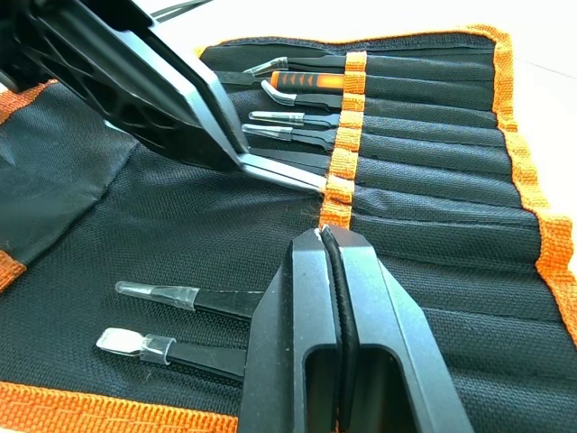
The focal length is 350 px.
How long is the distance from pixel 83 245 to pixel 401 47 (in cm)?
18.5

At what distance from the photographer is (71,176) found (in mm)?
150

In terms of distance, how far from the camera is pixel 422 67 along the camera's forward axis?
182 millimetres

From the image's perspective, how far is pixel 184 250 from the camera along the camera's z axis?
12.6 cm

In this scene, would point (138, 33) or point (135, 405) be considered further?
point (138, 33)

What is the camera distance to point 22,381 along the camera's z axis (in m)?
0.099

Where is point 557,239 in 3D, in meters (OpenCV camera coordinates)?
(0.083, 0.008, 0.108)

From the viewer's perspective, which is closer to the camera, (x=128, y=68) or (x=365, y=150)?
(x=128, y=68)

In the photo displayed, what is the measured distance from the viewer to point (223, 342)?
0.103 metres

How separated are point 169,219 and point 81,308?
0.140 feet

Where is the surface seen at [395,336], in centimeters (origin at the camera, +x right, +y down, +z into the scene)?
(1.8, 2.1, 5.9)

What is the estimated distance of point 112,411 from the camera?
9.3cm

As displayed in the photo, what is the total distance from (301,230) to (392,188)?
38 mm

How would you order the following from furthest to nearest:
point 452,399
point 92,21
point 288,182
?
point 288,182
point 92,21
point 452,399

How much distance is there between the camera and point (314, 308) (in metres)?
0.063

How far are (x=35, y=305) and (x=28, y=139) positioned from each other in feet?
0.289

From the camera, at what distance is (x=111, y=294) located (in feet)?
0.383

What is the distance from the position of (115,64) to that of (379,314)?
102 mm

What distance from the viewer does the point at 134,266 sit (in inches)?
4.81

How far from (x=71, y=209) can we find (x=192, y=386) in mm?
87

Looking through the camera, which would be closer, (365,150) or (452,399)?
(452,399)

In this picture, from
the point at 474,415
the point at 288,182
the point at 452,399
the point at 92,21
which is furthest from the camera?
the point at 288,182

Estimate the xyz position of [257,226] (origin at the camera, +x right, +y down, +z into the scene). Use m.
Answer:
(-0.011, 0.005, 0.130)
